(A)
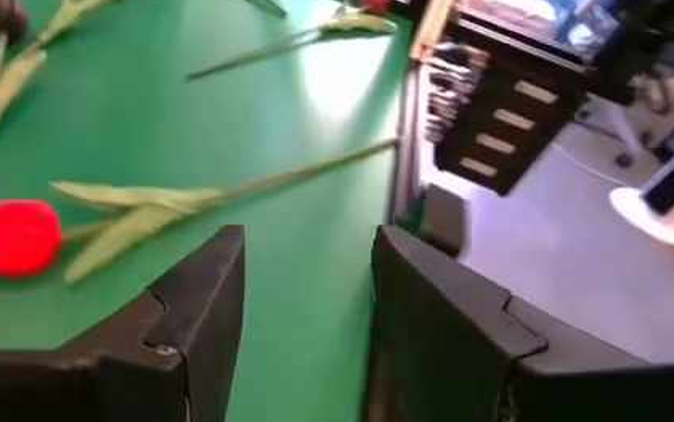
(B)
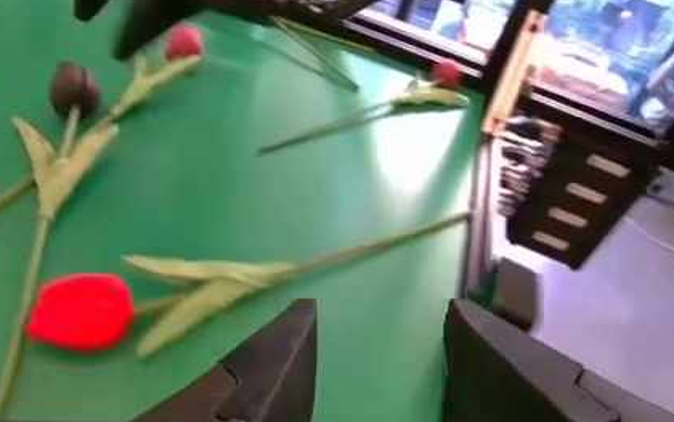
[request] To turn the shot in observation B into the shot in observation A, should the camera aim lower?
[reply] yes
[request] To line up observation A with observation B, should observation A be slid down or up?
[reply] down
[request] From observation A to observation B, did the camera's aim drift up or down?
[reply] up
